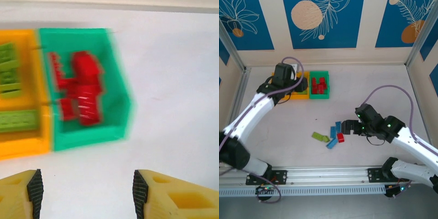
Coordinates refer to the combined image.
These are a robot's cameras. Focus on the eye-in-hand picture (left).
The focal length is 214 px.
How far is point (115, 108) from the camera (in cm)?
34.6
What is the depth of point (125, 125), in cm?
33.0
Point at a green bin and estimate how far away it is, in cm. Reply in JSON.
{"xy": [89, 136], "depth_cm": 31.7}
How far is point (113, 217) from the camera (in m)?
0.321
